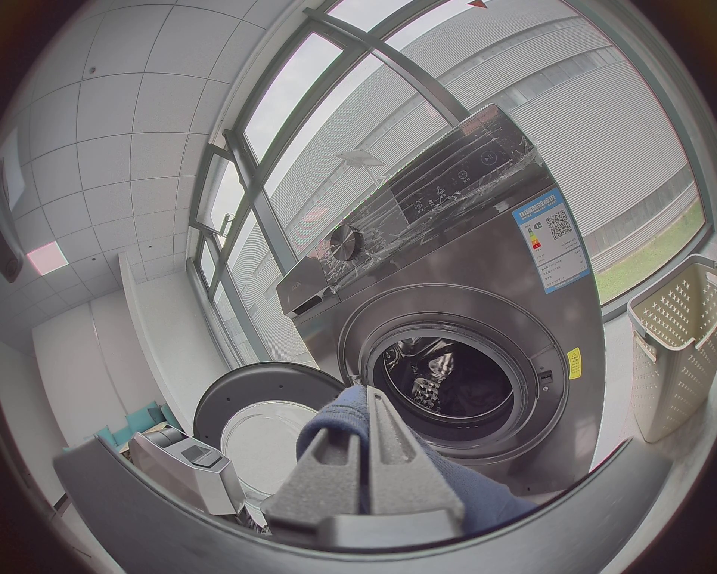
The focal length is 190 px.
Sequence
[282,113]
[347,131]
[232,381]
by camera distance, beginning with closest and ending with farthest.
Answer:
[232,381] → [347,131] → [282,113]

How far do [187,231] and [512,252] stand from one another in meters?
3.887

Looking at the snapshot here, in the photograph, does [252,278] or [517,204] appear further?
[252,278]

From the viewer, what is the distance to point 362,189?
44.08 inches

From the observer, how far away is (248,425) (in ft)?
1.066

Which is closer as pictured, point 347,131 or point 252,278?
point 347,131

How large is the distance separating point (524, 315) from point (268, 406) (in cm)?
49.5

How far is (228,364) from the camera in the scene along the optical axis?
119.58 inches

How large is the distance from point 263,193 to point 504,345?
196.9 cm

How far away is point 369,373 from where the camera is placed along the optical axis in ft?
1.306

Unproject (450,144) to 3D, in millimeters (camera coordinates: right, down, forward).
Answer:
(114, -176, 195)

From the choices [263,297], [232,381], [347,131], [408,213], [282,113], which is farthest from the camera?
[263,297]

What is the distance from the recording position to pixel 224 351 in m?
3.071

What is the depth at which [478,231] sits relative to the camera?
0.209 m

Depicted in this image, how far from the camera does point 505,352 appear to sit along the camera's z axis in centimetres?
23.2

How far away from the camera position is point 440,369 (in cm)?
60.9

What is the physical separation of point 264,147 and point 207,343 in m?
3.424

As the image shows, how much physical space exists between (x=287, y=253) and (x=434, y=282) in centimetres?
144.5

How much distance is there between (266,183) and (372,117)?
1.124 metres

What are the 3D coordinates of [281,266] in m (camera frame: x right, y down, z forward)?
(-0.620, -0.151, 1.467)

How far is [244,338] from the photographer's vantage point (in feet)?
8.938

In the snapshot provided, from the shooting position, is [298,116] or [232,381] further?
[298,116]

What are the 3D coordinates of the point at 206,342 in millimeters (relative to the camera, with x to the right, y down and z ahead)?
(-2861, 1068, 2963)
